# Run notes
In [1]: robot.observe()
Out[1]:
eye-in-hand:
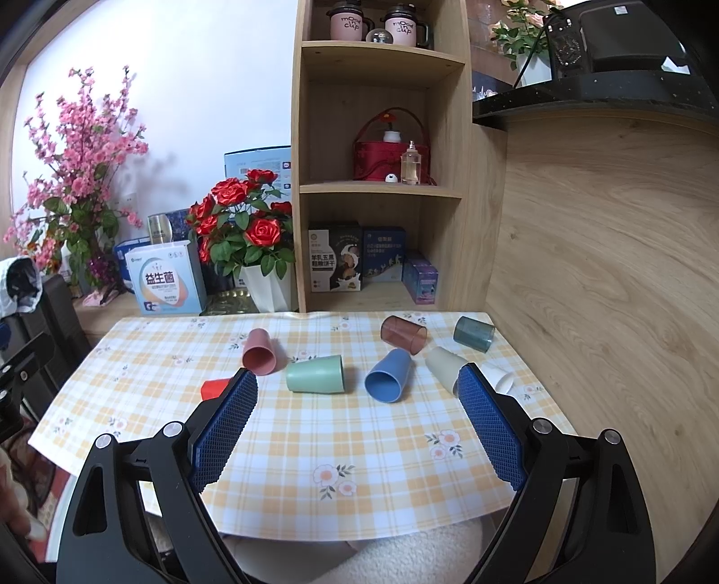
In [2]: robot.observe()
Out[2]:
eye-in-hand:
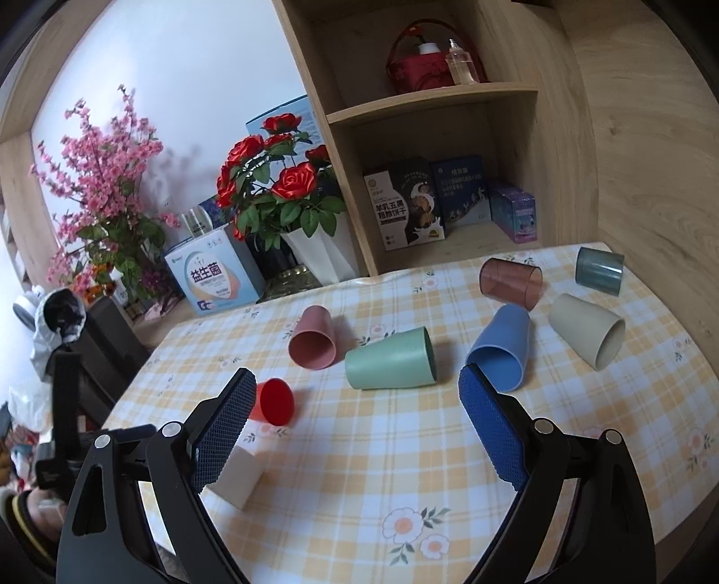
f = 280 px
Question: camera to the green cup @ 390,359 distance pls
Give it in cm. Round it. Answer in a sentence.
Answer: The green cup @ 390,359 lies at roughly 31 cm from the camera.

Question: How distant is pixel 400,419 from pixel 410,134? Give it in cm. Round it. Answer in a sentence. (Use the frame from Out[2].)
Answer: The distance of pixel 410,134 from pixel 400,419 is about 75 cm.

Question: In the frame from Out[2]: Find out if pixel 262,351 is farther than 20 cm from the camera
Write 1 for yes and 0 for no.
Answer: 1

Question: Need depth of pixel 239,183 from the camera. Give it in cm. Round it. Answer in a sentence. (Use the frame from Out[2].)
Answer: In camera coordinates, pixel 239,183 has a depth of 44 cm.

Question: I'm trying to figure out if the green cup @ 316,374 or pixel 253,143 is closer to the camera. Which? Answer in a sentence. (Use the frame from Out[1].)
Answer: Between the green cup @ 316,374 and pixel 253,143, the one more in the foreground is the green cup @ 316,374.

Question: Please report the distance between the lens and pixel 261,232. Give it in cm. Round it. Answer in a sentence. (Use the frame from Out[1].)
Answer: The distance between the lens and pixel 261,232 is 58 cm.

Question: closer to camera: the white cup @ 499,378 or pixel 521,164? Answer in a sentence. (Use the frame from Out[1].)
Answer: From the camera's viewpoint, the closer of the white cup @ 499,378 and pixel 521,164 is the white cup @ 499,378.

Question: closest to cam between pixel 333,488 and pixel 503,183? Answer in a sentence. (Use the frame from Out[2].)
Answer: Looking at pixel 333,488 and pixel 503,183, the camera sits closer to pixel 333,488.

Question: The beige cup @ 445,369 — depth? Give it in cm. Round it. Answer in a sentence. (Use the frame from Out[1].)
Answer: Relative to the camera, the beige cup @ 445,369 sits at a depth of 50 cm.

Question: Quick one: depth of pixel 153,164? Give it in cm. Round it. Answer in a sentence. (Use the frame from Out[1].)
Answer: From where the picture was taken, pixel 153,164 is about 82 cm away.

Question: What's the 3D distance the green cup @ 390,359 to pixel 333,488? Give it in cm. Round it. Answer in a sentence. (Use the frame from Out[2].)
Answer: In the real scene, the green cup @ 390,359 and pixel 333,488 are separated by 16 cm, point to point.

